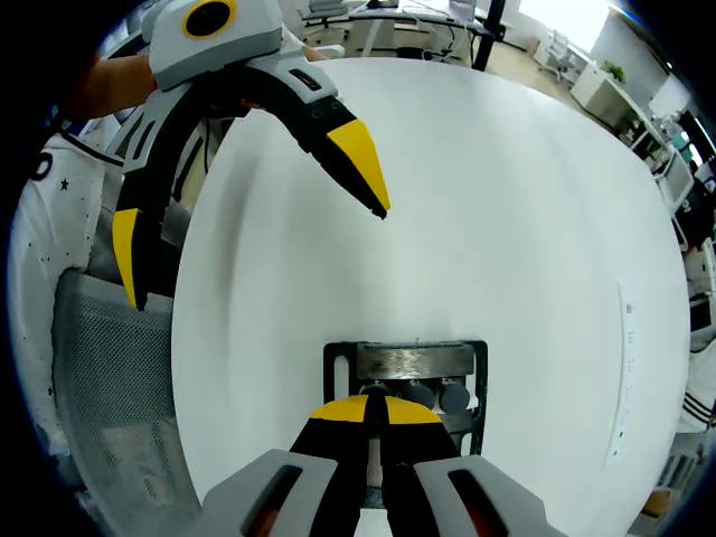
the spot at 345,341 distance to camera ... 19 cm
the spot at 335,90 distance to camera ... 9 cm
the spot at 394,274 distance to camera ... 20 cm
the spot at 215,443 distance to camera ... 16 cm
